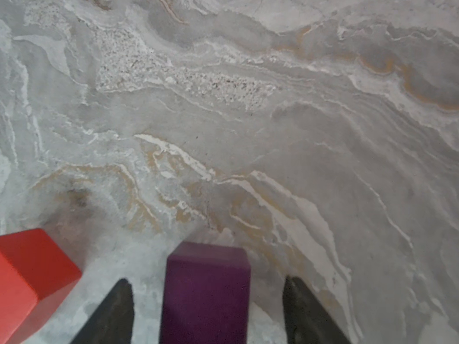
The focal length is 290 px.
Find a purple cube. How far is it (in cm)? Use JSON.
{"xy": [204, 327], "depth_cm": 8.8}
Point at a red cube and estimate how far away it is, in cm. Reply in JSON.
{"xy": [19, 276], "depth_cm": 9.9}
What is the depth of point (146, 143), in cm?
13.6
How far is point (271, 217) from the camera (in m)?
0.125
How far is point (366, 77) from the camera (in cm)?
13.3
